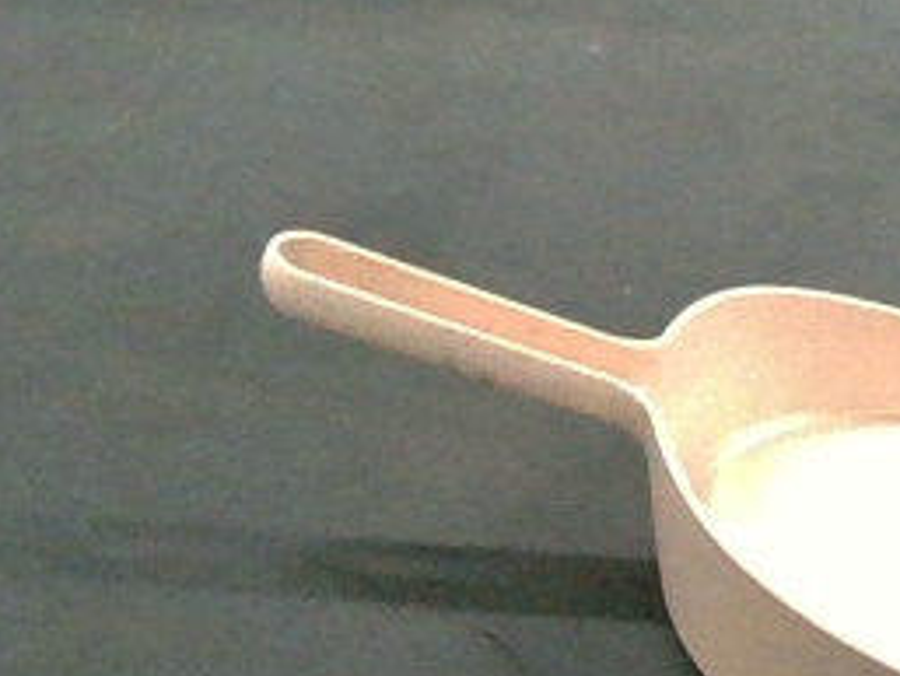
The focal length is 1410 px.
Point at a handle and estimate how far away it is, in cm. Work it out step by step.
Pixel: (320, 281)
Edge pixels: (265, 262), (647, 390)
Apparent span = √((647 − 265)² + (390 − 262)²) = 403 px
Physical span ≈ 12.2 cm
Distance = focal length × physical span ÷ apparent span = 1410 × 12.2 ÷ 403 = 42.7 cm
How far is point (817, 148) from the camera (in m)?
0.87
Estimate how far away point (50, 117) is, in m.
0.88
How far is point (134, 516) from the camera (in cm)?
47.9
